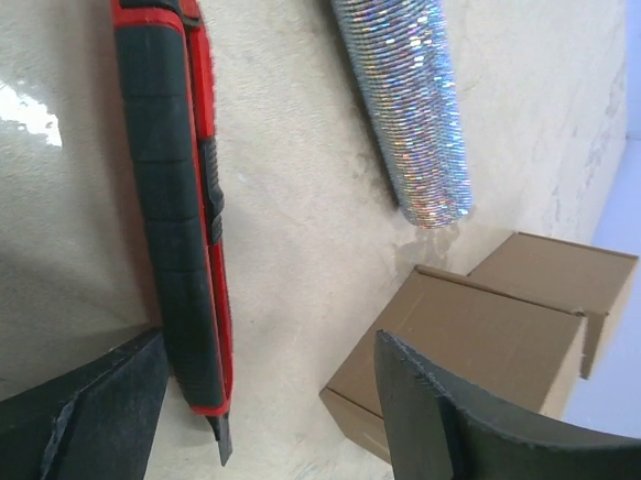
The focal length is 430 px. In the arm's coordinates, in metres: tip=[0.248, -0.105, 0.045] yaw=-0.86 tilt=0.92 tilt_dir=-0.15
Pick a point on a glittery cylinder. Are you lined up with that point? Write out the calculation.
Glittery cylinder: at (394, 37)
Where the gripper would land if it went straight down: (236, 321)
Gap right in the picture ≈ 0.067 m
Gap up in the picture ≈ 0.104 m
Picture right, in the arm's axes = (cos(yaw), sin(yaw)) = (cos(-0.86), sin(-0.86)) = (0.652, -0.758)
Picture up, in the arm's axes = (-sin(yaw), cos(yaw)) = (0.758, 0.652)
Move = gap right × picture right + gap up × picture up = 0.067 × (0.652, -0.758) + 0.104 × (0.758, 0.652) = (0.123, 0.017) m
Target = tip + move = (0.248, -0.105) + (0.123, 0.017) = (0.371, -0.088) m
Length of the move = √(0.123² + 0.017²) = 0.124 m
Lined up (within 0.02 m)? 0.124 ≥ 0.02, so no
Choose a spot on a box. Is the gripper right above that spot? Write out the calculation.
Box: at (590, 280)
Where the gripper would land if it went straight down: (236, 321)
Gap right in the picture ≈ 0.304 m
Gap up in the picture ≈ -0.040 m (as if seen from straight overhead; perspective puts the point's pixel above the landing spot)
Picture right, in the arm's axes = (cos(yaw), sin(yaw)) = (cos(-0.86), sin(-0.86)) = (0.652, -0.758)
Picture up, in the arm's axes = (-sin(yaw), cos(yaw)) = (0.758, 0.652)
Move = gap right × picture right + gap up × picture up = 0.304 × (0.652, -0.758) + (-0.040) × (0.758, 0.652) = (0.168, -0.257) m
Target = tip + move = (0.248, -0.105) + (0.168, -0.257) = (0.416, -0.362) m
Length of the move = √(0.168² + (-0.257)²) = 0.307 m
Lined up (within 0.02 m)? 0.307 ≥ 0.02, so no
